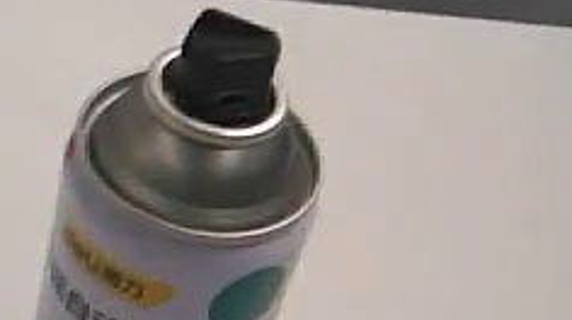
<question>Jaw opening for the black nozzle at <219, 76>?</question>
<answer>2.0 centimetres.</answer>
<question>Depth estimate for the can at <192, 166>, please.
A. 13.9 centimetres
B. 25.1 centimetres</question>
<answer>B</answer>
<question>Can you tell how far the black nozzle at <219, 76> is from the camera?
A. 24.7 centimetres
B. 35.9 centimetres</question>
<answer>A</answer>
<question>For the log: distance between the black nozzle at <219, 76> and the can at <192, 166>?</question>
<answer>2.0 centimetres.</answer>
